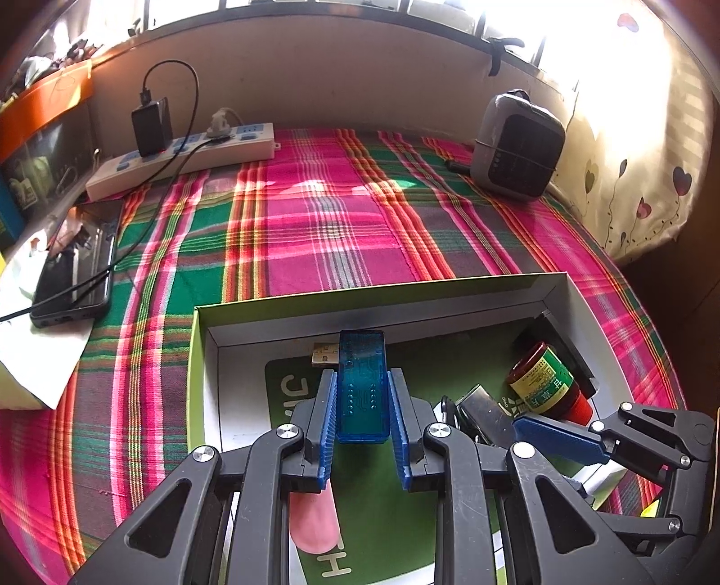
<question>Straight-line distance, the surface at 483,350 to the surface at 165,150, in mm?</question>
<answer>I get 382 millimeters.</answer>
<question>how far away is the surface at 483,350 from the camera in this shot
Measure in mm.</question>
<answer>The depth is 156 millimeters.</answer>
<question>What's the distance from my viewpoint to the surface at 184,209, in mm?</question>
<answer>Around 203 millimeters.</answer>
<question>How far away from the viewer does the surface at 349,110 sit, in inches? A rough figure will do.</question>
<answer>Around 14 inches.</answer>
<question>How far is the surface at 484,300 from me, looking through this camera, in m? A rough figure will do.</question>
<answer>Somewhere near 0.16 meters.</answer>
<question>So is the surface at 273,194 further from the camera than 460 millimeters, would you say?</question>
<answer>no</answer>
